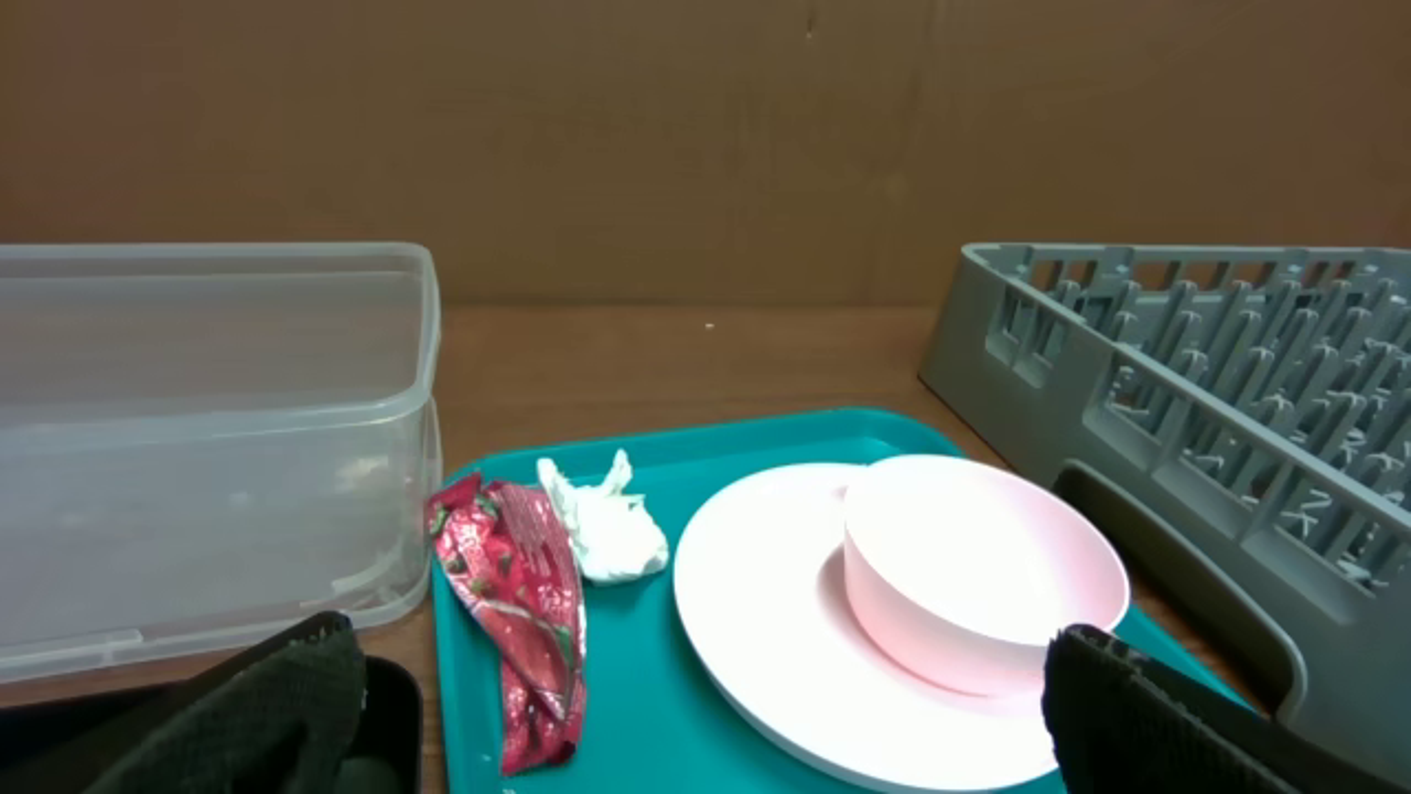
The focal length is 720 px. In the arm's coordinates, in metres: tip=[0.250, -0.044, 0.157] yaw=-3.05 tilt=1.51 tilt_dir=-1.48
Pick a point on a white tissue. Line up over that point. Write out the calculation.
White tissue: pixel (614, 532)
Where the gripper would land: below the picture
Error right in the picture ≈ -0.027 m
Error up in the picture ≈ 0.185 m
Picture right, in the arm's axes = (cos(yaw), sin(yaw)) = (cos(-3.05), sin(-3.05)) = (-0.996, -0.091)
Picture up, in the arm's axes = (-sin(yaw), cos(yaw)) = (0.091, -0.996)
Move = error right × picture right + error up × picture up = -0.027 × (-0.996, -0.091) + 0.185 × (0.091, -0.996) = (0.044, -0.182) m
Target = tip + move = (0.250, -0.044) + (0.044, -0.182) = (0.294, -0.226) m
Distance to move = √(0.044² + (-0.182)²) = 0.187 m
Already lined up (within 0.02 m)? 0.187 ≥ 0.02, so no
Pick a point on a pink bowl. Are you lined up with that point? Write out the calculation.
Pink bowl: pixel (982, 565)
Where the gripper would land: below the picture
Error right in the picture ≈ 0.157 m
Error up in the picture ≈ 0.207 m
Picture right, in the arm's axes = (cos(yaw), sin(yaw)) = (cos(-3.05), sin(-3.05)) = (-0.996, -0.091)
Picture up, in the arm's axes = (-sin(yaw), cos(yaw)) = (0.091, -0.996)
Move = error right × picture right + error up × picture up = 0.157 × (-0.996, -0.091) + 0.207 × (0.091, -0.996) = (-0.138, -0.220) m
Target = tip + move = (0.250, -0.044) + (-0.138, -0.220) = (0.112, -0.264) m
Distance to move = √((-0.138)² + (-0.220)²) = 0.260 m
Lined up (within 0.02 m)? 0.260 ≥ 0.02, so no
